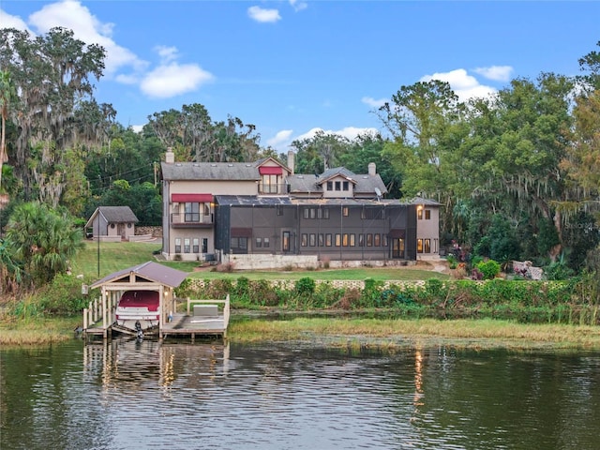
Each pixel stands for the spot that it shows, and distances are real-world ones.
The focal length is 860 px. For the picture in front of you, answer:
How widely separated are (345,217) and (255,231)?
7813 millimetres

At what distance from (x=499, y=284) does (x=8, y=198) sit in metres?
43.4

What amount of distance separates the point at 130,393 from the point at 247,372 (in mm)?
4927

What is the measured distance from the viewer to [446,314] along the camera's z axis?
163 feet

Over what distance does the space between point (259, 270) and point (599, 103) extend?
94.1 feet

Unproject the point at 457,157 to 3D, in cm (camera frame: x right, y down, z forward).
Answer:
(1281, -551, 6950)

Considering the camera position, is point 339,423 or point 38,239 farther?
point 38,239

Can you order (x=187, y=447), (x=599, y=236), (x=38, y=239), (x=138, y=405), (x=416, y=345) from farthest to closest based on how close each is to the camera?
(x=599, y=236)
(x=38, y=239)
(x=416, y=345)
(x=138, y=405)
(x=187, y=447)

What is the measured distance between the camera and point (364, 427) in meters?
24.2

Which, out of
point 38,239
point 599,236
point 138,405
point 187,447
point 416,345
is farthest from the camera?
point 599,236

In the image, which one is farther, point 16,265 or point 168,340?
point 16,265

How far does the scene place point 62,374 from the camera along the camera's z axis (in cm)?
3092

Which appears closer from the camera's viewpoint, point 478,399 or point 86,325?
point 478,399

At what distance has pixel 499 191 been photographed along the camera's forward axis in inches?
2675

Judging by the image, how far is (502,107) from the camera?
67062 millimetres

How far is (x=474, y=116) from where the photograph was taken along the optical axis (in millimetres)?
71500

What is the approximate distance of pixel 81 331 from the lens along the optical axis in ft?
132

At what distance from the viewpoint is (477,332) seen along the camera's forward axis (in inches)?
1638

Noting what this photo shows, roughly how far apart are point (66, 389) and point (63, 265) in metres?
19.8

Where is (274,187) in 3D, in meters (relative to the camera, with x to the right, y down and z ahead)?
(-2.36, -3.48, 78.50)

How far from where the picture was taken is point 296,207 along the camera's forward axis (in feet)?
233

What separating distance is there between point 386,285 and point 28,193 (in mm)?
37821

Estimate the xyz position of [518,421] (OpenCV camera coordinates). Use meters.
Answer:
(6.39, 5.73, 25.00)
